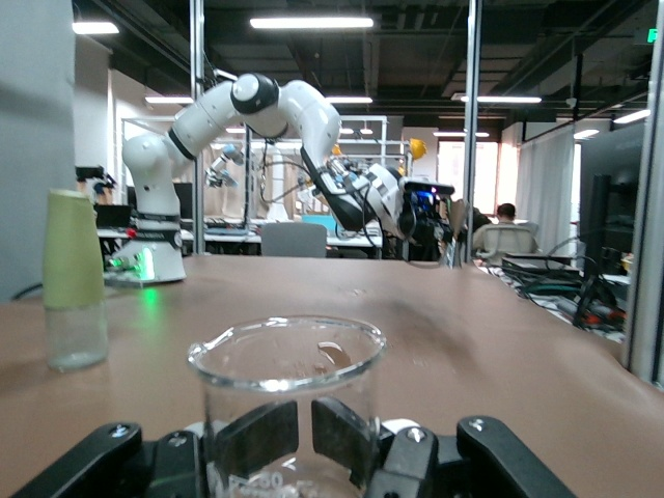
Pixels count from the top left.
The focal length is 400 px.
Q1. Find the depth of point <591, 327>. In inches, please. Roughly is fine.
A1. The distance from the camera to point <591, 327> is 31 in.

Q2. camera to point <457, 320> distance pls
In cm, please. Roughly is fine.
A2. In camera coordinates, point <457, 320> has a depth of 83 cm.

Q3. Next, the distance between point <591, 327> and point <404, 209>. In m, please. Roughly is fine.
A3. The actual distance between point <591, 327> and point <404, 209> is close to 0.46 m.

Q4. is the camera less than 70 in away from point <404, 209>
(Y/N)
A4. Y

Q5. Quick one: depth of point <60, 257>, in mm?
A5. The camera is separated from point <60, 257> by 509 mm.

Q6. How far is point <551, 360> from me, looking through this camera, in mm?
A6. Point <551, 360> is at a depth of 610 mm.

